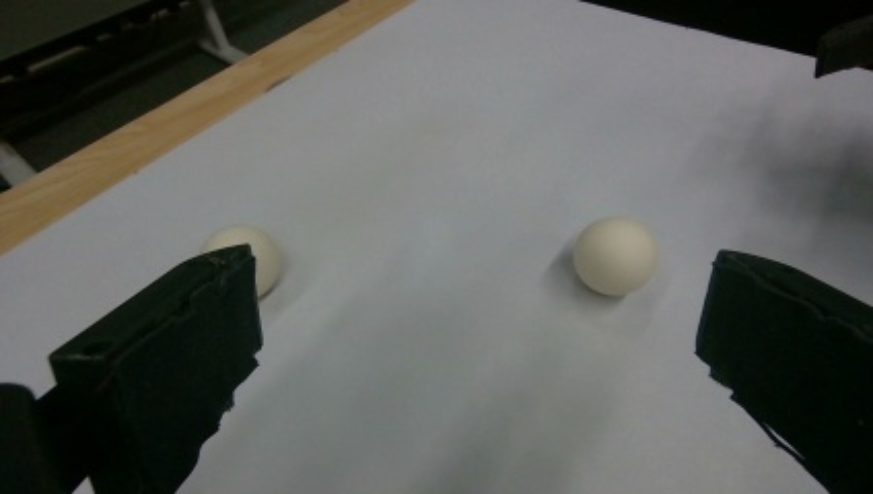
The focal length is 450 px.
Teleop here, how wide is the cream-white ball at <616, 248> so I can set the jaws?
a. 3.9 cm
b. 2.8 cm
a.
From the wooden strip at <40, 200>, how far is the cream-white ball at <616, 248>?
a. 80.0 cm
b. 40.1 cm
b.
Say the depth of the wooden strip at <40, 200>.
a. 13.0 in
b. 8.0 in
a.
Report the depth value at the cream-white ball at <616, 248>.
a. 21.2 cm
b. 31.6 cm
a.
